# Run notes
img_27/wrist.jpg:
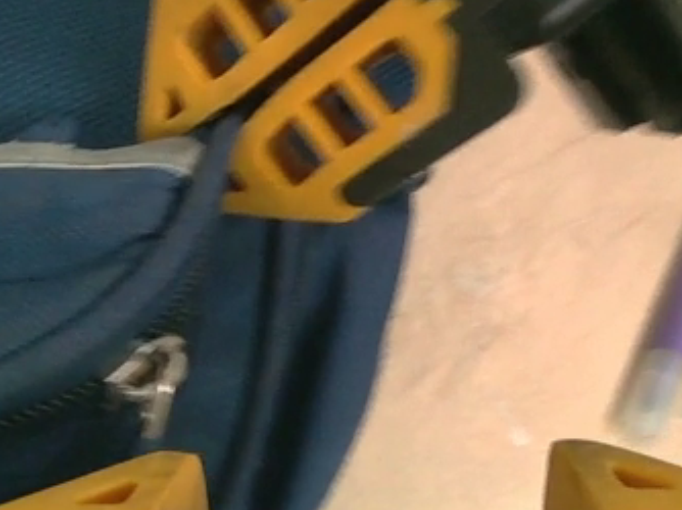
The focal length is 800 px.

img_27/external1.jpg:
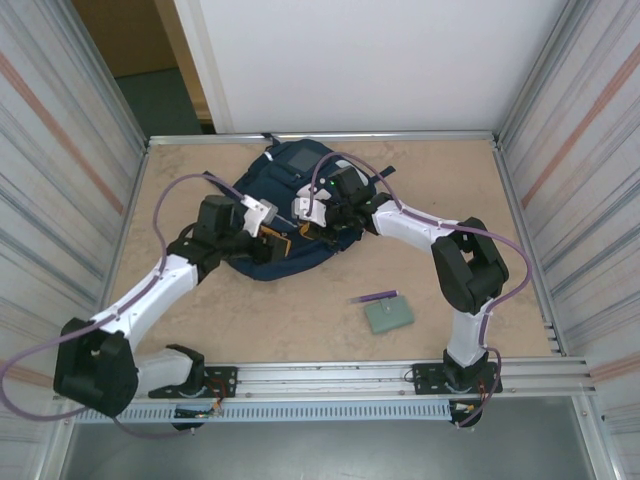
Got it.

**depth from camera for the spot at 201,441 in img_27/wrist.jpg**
17 cm.

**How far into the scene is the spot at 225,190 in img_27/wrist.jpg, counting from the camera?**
15 cm.

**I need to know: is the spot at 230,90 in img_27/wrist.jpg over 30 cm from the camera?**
No.

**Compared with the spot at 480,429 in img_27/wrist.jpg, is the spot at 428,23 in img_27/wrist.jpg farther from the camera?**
No.

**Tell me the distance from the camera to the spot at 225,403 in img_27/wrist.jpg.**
18 cm.

